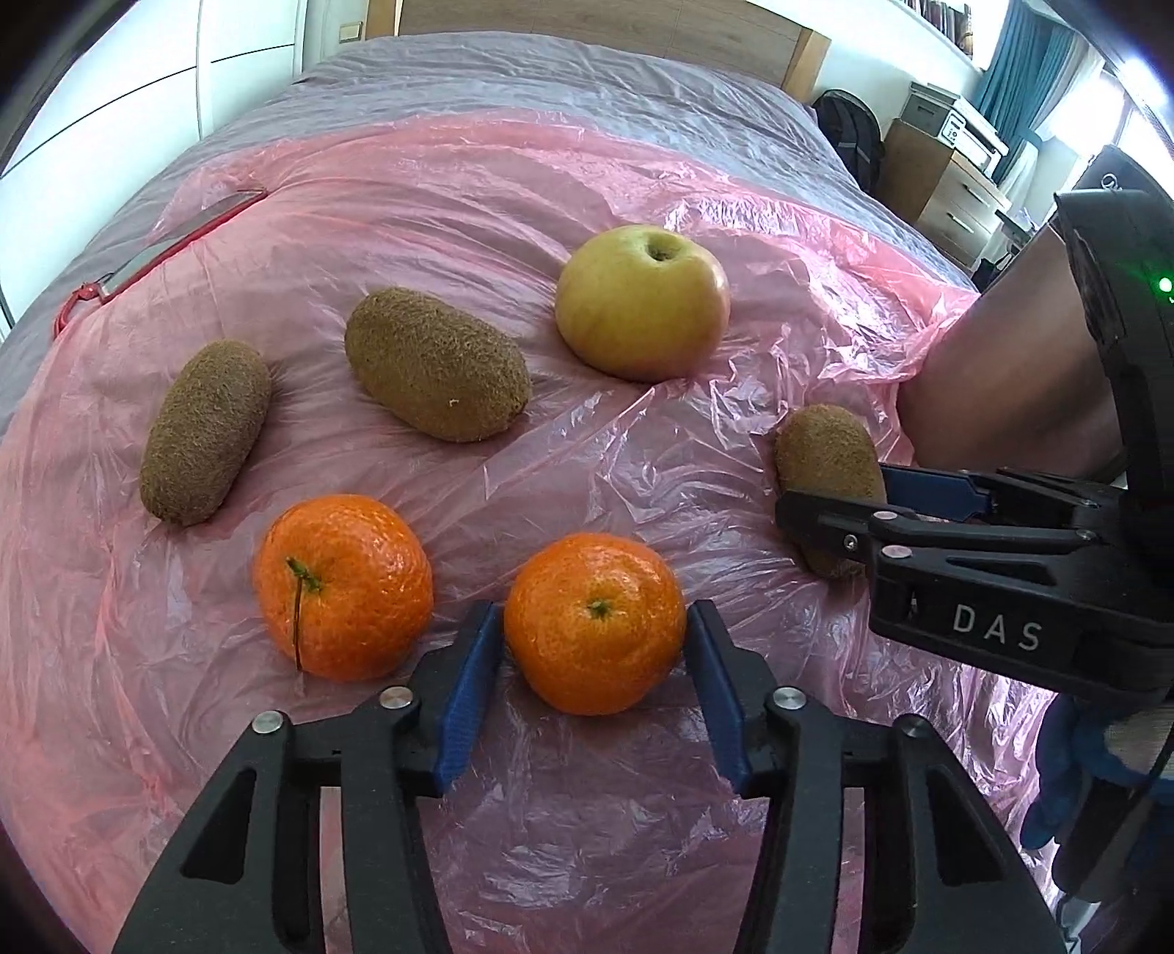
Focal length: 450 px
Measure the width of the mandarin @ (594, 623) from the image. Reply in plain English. From the image, the width of the mandarin @ (594, 623) is estimated at 43 mm.
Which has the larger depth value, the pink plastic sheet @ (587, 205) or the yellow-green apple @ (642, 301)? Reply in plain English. Out of the pink plastic sheet @ (587, 205) and the yellow-green apple @ (642, 301), the one further from the camera is the pink plastic sheet.
